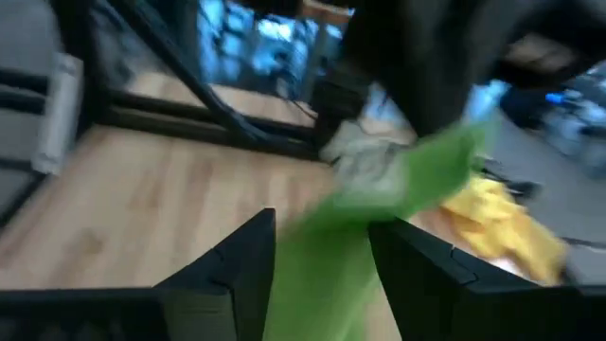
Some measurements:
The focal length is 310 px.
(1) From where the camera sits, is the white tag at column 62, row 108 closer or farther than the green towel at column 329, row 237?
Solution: farther
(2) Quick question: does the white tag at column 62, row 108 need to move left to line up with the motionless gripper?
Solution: no
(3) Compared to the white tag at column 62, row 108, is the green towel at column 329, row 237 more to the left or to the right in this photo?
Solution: right
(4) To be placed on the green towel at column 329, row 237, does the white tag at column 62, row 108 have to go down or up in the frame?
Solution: down
